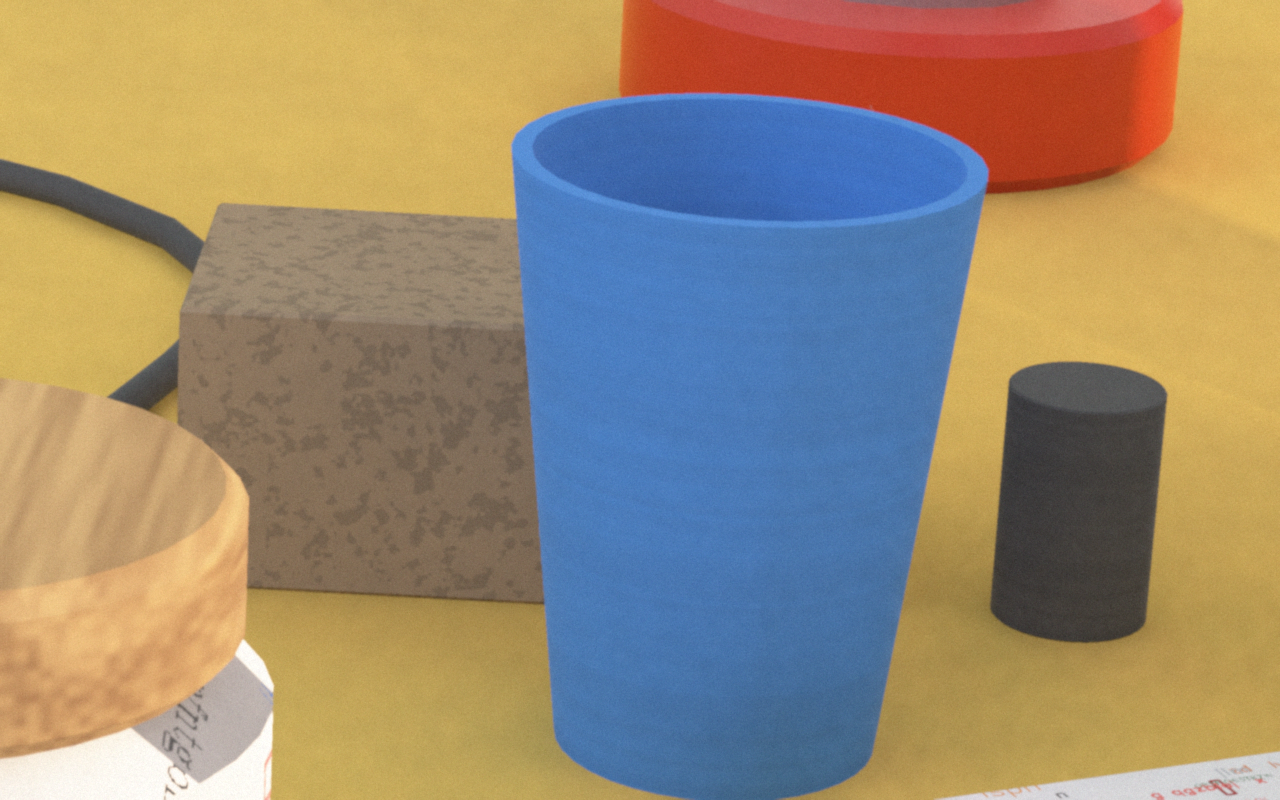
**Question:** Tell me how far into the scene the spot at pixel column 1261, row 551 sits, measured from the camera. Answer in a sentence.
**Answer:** It's roughly 30.5 in from the lens.

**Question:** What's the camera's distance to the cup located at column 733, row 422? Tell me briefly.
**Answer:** Close to 25.1 in.

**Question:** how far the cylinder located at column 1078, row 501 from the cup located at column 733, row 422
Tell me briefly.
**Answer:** About 4.0 in, straight-line.

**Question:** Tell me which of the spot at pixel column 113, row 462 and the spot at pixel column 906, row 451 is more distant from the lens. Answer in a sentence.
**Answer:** I think the spot at pixel column 906, row 451.

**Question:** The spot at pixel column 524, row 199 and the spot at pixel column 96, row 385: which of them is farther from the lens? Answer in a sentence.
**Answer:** The spot at pixel column 96, row 385 is further.

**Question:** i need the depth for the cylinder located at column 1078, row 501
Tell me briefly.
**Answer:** Somewhere near 28.4 in.

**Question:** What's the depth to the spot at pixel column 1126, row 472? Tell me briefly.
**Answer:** Approximately 28.4 in.

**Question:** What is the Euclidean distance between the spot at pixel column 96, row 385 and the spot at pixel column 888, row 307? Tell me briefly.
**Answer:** Around 9.0 in.

